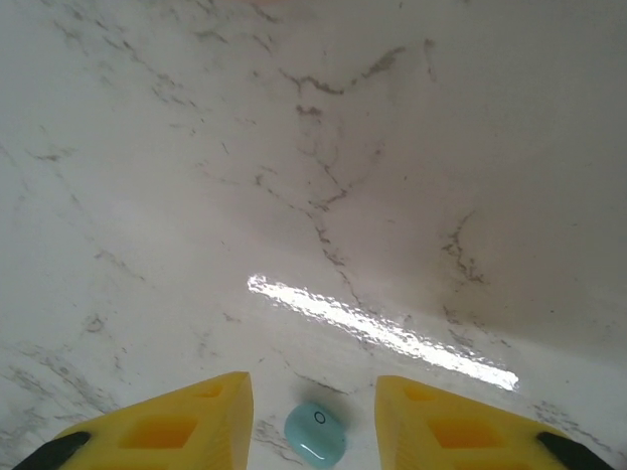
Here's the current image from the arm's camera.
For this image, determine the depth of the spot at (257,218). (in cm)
11.9 cm.
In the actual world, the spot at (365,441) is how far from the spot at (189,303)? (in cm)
7.7 cm.
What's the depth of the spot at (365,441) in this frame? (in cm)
13.2 cm.
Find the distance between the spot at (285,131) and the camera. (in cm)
10.6 cm.
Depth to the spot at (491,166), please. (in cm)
9.0 cm.
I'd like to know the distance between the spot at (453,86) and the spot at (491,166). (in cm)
2.0 cm.
